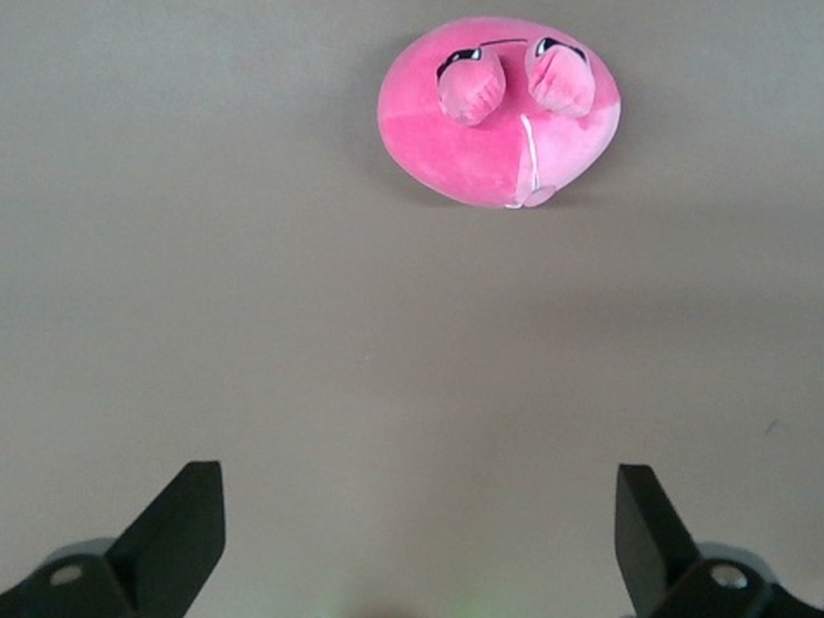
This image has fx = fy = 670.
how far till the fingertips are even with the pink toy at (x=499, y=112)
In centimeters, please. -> Approximately 32.7 cm.
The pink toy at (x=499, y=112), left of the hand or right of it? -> Right, I think.
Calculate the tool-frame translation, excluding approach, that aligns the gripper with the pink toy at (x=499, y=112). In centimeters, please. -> Shift 3.7 cm to the right and 13.4 cm up.
